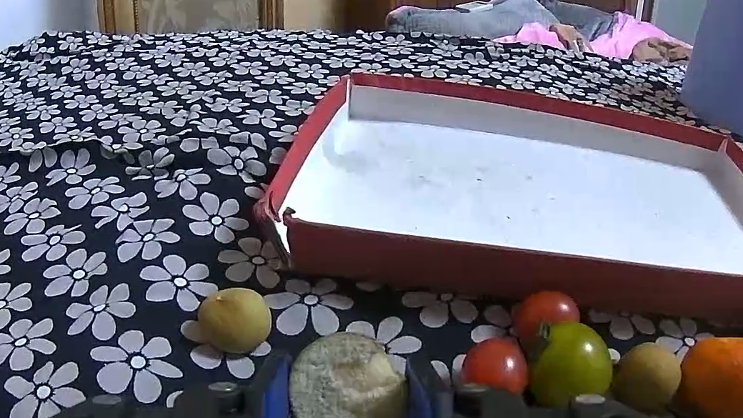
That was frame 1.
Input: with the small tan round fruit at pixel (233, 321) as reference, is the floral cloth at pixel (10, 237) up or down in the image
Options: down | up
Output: up
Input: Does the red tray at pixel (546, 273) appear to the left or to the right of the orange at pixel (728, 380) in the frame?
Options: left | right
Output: left
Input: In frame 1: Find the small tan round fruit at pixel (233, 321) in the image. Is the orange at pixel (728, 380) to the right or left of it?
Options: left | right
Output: right
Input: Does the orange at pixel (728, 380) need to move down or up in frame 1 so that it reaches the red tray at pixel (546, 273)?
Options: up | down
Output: up
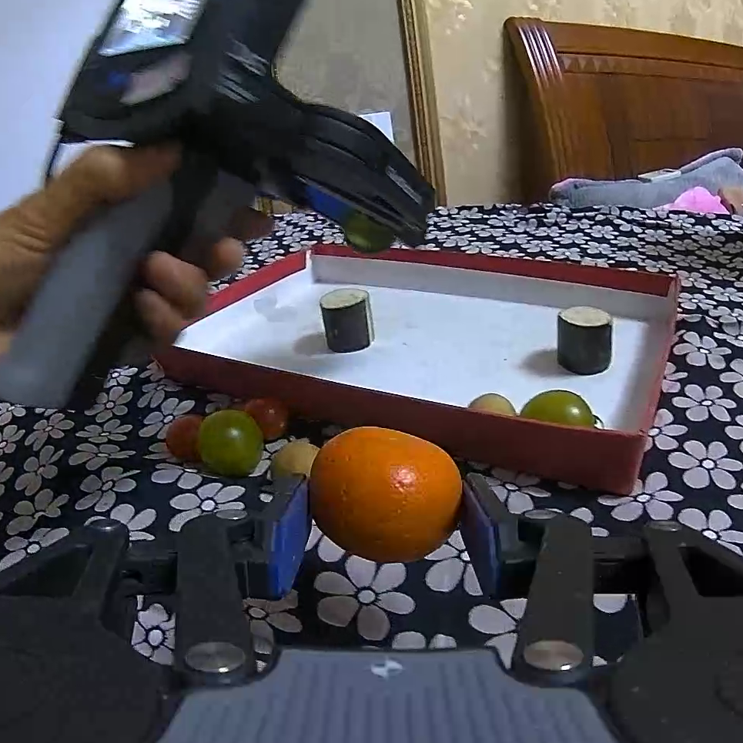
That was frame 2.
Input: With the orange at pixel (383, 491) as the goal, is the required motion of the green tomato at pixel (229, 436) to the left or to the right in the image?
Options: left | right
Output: right
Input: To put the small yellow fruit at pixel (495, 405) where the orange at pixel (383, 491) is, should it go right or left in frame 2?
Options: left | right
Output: left
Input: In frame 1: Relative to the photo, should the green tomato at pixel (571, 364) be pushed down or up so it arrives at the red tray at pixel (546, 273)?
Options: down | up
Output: up
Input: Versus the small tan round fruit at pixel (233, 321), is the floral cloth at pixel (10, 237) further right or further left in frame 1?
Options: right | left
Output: left
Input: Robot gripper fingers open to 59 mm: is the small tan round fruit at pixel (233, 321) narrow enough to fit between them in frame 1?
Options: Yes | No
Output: Yes
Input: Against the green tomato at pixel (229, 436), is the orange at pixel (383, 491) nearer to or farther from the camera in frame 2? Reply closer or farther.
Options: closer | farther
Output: closer
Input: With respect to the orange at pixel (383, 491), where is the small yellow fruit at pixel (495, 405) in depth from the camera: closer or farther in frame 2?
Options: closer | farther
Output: farther
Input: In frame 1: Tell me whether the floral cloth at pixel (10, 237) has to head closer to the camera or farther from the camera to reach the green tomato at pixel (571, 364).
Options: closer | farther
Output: closer
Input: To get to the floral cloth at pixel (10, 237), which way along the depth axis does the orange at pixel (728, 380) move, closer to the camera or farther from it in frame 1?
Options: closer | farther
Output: farther
